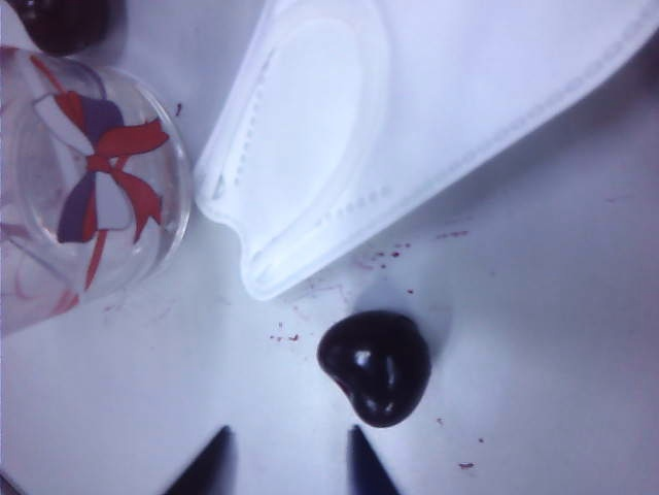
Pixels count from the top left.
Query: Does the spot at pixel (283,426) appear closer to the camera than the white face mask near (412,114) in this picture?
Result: no
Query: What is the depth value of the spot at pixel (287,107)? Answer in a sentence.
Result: The camera is 12.5 cm from the spot at pixel (287,107).
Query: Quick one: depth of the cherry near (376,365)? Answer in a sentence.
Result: The depth is 11.8 cm.
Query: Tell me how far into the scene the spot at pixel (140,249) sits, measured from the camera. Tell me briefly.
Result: 13.7 cm from the camera.
